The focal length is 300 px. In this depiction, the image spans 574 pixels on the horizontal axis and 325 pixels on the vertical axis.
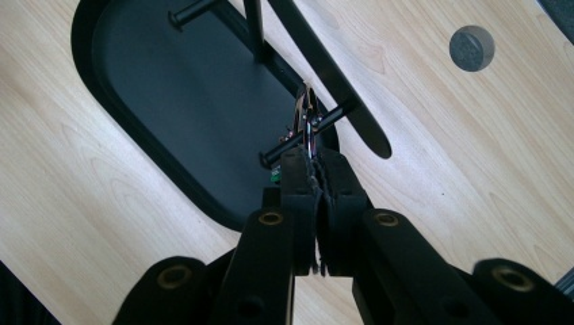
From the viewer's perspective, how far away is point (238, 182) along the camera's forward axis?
31.1cm

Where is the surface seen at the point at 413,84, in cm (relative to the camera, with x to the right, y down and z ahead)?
(13.7, -8.4, 31.7)

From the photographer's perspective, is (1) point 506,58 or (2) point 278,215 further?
(1) point 506,58

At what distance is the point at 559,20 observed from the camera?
0.323 metres

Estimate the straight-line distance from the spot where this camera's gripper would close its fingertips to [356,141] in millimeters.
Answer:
214

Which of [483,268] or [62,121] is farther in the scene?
[62,121]

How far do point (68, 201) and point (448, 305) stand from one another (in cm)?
36.3

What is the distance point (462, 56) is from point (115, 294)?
1.482 ft

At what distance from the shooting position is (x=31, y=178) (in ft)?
1.000

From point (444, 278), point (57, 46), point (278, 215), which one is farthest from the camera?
point (57, 46)

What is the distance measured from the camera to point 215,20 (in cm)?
30.7

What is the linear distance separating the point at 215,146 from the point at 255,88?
7.4 cm

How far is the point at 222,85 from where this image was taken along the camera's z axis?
31.0cm

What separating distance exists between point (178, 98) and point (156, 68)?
0.126ft

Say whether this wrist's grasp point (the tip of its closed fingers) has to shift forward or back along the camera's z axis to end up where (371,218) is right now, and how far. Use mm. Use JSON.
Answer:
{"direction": "back", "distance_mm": 38}

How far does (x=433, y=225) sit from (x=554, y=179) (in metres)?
0.146

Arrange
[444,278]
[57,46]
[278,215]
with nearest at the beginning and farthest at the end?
[444,278] < [278,215] < [57,46]

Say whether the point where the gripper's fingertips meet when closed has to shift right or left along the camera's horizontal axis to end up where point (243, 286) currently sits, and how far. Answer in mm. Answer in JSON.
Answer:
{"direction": "left", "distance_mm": 17}

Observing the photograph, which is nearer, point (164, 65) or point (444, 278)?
point (444, 278)

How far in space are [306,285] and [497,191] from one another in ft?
0.766

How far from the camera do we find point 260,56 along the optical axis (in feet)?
0.978

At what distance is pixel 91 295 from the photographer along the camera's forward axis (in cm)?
30.8

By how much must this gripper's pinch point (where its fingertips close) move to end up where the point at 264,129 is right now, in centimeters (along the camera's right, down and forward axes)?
(-3.2, -4.1, 19.9)

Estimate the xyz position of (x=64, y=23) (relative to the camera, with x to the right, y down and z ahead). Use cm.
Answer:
(-23.1, -14.4, 30.4)

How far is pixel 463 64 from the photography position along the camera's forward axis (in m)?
0.319

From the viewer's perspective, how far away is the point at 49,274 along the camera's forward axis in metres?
0.307

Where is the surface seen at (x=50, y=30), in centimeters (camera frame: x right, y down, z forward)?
(-24.5, -13.7, 30.4)
